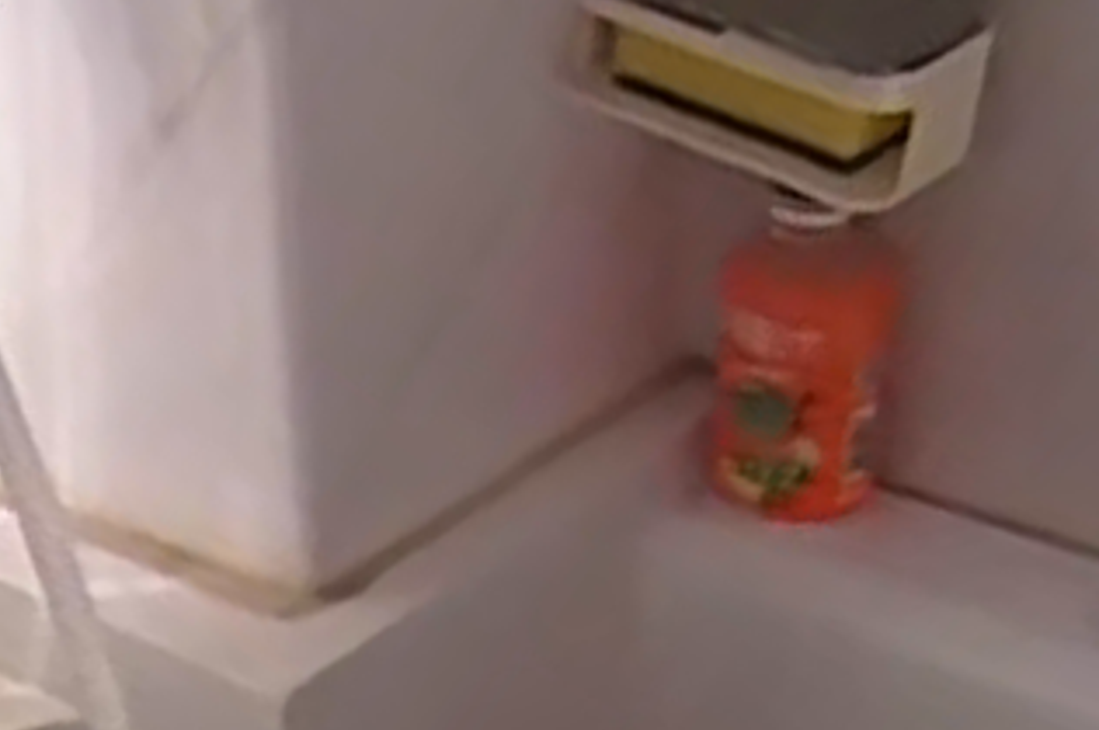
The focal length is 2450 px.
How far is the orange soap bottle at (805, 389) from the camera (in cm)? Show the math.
Edges: (815, 230), (793, 521)
Actual size ≈ 10.5 cm
Apparent size = sqrt((815 - 793)^2 + (521 - 230)^2) = 292 px
Depth = focal length * actual size / apparent size = 2450 * 10.5 / 292 = 88.1 cm
